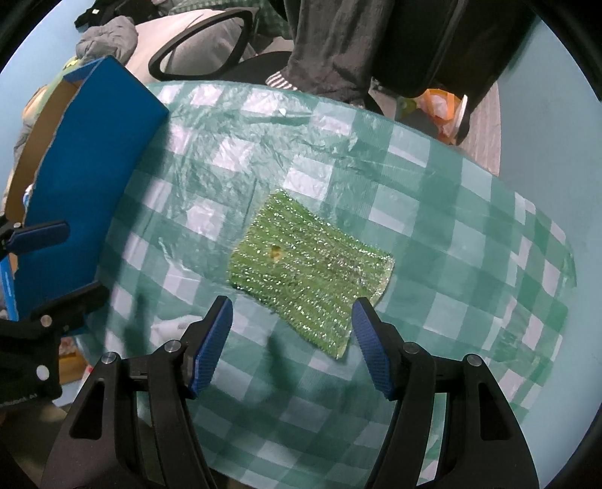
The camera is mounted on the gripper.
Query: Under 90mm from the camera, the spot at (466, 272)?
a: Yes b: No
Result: b
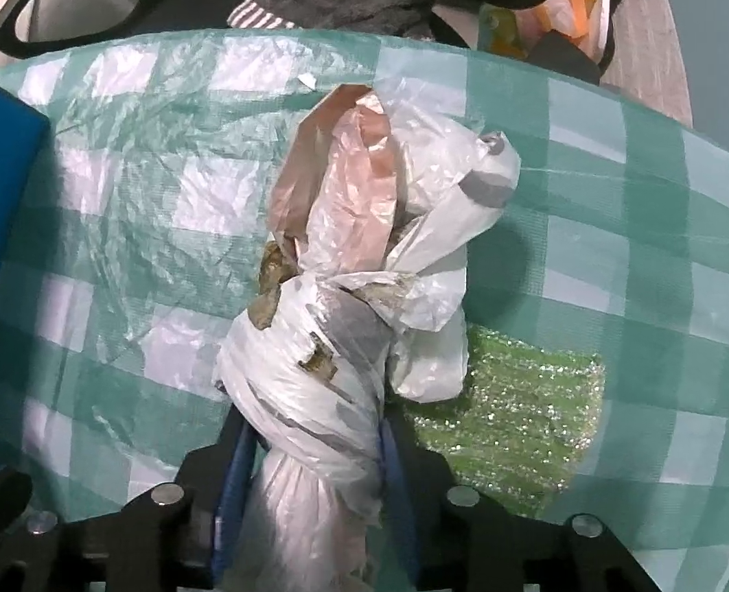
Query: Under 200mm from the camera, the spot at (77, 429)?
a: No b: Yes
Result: b
